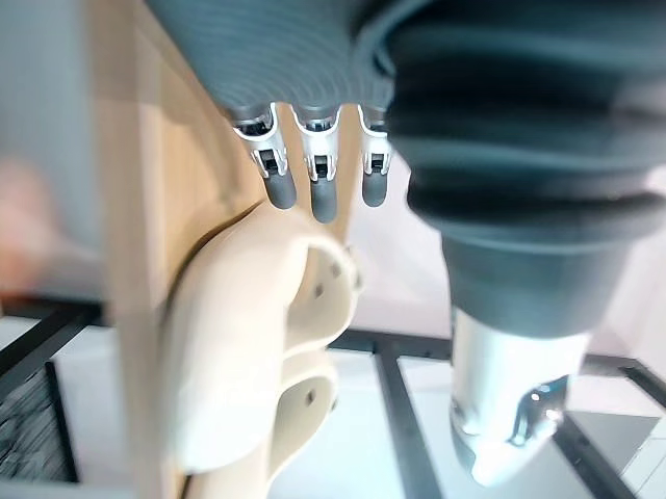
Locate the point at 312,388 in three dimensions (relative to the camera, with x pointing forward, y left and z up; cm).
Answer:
(21.4, 2.0, -8.9)

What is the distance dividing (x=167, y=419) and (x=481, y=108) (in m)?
0.108

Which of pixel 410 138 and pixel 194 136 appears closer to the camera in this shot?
pixel 410 138

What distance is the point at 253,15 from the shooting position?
0.051 metres

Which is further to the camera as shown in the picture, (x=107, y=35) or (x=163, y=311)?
(x=163, y=311)

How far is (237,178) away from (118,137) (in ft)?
0.157

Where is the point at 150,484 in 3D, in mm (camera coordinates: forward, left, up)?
(104, 64, -75)

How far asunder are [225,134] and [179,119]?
0.025 metres

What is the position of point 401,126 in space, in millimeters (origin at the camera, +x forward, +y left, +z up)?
(51, -10, 21)

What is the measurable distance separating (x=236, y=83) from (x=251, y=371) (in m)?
0.080

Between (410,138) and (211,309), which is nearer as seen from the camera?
(410,138)

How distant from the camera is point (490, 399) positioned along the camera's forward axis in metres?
0.077

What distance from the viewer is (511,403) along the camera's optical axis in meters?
0.075

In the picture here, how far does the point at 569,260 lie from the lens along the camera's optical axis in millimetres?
48

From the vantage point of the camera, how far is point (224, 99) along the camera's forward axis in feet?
0.221

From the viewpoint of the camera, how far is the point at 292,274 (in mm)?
131

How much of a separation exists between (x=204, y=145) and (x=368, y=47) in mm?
57

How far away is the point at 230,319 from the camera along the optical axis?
9.3 cm

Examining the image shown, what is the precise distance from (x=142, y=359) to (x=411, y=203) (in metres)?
0.084

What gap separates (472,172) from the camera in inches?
1.93

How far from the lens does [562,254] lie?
4.8 cm
